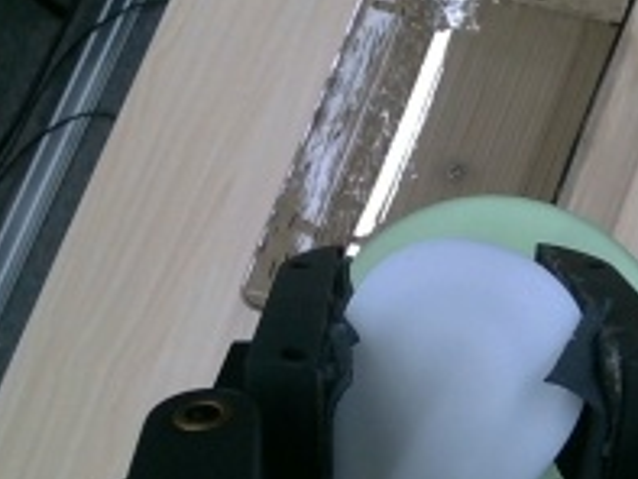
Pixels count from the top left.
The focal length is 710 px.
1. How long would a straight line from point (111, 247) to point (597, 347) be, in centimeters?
50.1
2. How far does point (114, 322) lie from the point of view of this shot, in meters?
0.536
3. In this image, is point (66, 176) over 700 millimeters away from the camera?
Yes
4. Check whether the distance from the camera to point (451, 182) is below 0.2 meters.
No
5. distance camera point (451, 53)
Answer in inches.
19.0
